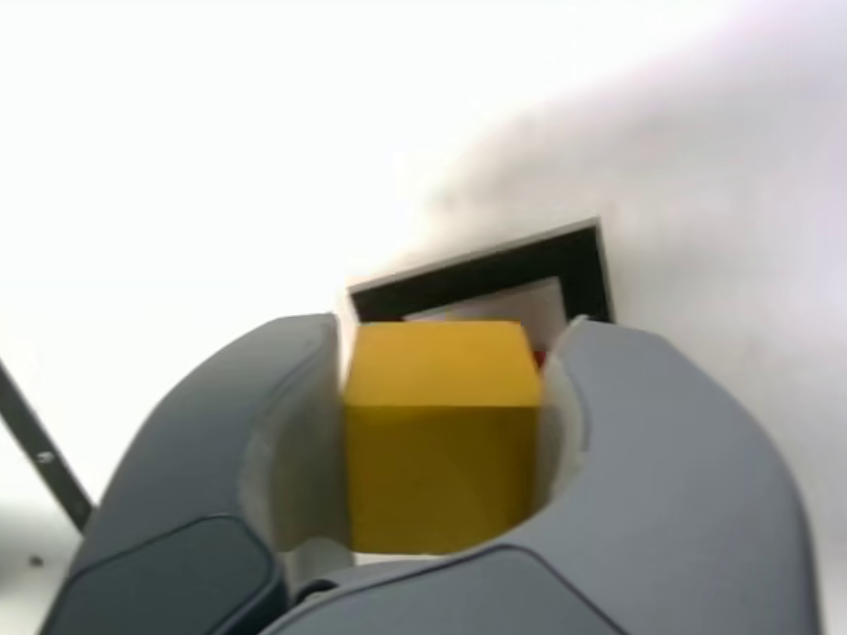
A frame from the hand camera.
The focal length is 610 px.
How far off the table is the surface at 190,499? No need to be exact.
around 174 mm
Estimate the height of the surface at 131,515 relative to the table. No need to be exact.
around 177 mm
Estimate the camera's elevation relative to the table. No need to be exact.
around 232 mm
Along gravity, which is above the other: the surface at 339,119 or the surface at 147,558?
the surface at 147,558
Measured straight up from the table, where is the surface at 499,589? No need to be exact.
around 188 mm
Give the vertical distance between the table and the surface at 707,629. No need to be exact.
around 191 mm
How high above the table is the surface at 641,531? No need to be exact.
around 180 mm
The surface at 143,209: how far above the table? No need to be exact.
around 0 mm
